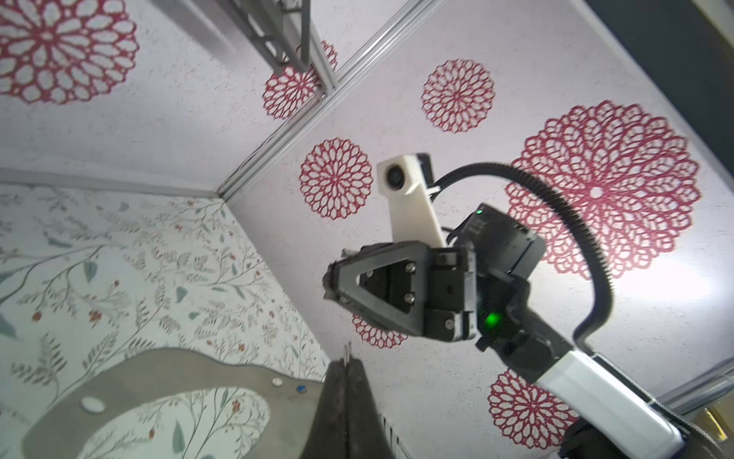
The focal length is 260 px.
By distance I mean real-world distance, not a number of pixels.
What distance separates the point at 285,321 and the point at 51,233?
0.420 metres

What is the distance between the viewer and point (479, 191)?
641mm

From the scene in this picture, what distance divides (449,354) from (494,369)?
0.112 metres

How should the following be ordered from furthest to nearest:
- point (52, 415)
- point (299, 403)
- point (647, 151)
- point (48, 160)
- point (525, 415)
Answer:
point (525, 415) > point (647, 151) > point (299, 403) > point (48, 160) > point (52, 415)

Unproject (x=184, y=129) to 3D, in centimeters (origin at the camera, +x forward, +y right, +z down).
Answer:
(49.9, -30.9, -17.7)

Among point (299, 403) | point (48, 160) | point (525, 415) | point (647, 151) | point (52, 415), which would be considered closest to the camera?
point (52, 415)

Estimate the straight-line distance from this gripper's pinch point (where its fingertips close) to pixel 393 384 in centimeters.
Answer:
72.3

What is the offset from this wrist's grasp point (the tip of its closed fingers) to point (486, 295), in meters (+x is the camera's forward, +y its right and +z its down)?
(0.169, 0.146, 0.015)

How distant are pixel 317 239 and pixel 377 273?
0.531m

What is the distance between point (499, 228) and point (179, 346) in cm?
43.1

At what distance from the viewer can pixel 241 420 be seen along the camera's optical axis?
1.240 feet

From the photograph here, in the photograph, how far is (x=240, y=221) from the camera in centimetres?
77.7

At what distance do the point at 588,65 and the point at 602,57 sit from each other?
0.098ft

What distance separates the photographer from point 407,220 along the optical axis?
237mm

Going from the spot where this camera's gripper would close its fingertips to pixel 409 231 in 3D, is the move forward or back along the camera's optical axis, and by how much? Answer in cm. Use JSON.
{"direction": "forward", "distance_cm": 14.5}

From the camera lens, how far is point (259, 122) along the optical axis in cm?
63.2

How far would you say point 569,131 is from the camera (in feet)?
1.947

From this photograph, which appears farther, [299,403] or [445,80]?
[445,80]

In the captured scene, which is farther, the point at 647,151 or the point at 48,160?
the point at 647,151

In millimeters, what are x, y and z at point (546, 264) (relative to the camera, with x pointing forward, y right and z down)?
(618, 487, 83)

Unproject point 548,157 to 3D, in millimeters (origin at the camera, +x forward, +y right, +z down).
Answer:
(606, 481, -155)

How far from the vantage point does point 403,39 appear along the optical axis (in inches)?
25.77

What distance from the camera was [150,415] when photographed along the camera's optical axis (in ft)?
0.960

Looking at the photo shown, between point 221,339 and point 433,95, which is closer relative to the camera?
point 221,339

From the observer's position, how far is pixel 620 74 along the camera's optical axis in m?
0.568

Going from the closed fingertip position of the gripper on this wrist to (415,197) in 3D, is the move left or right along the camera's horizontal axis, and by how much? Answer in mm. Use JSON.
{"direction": "right", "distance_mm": 62}

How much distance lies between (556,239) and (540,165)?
0.555ft
